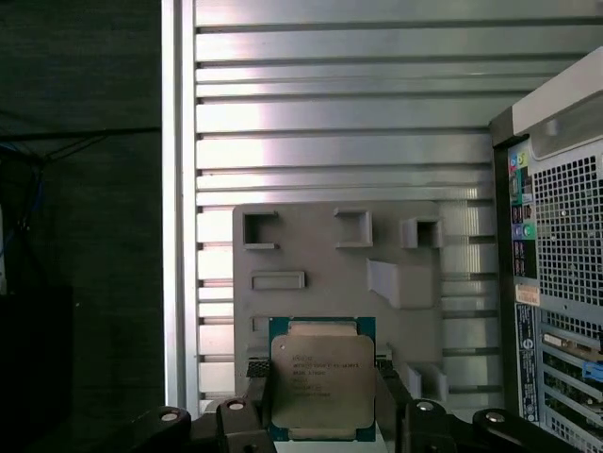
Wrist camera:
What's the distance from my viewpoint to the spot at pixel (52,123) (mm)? 1270
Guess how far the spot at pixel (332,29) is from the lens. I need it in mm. 412
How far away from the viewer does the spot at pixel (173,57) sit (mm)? 409
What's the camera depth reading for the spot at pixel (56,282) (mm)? 1237
